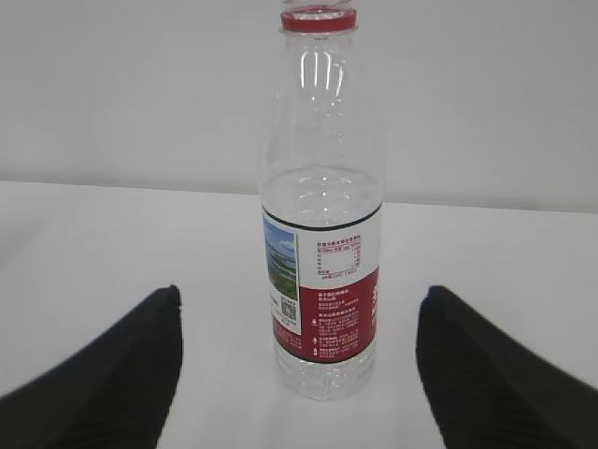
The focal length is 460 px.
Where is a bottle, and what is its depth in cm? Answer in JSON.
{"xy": [320, 170], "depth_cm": 20.3}
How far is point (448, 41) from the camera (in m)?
0.389
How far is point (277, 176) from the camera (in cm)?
20.9
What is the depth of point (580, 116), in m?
0.403
